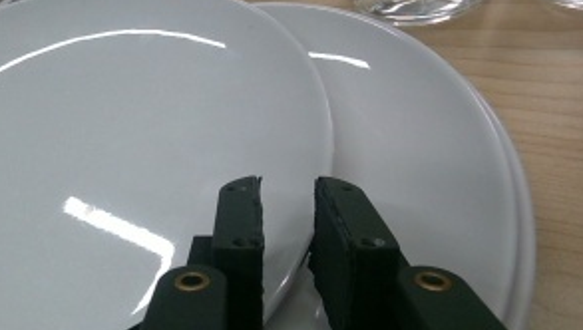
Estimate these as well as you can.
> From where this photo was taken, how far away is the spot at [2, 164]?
~17.6 cm
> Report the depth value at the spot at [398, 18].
~19.6 cm
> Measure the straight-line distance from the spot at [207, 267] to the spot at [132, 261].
~7.0 cm
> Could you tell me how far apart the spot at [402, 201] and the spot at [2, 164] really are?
~16.4 cm
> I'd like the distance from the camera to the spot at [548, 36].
~17.7 cm
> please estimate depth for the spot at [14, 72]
~19.5 cm
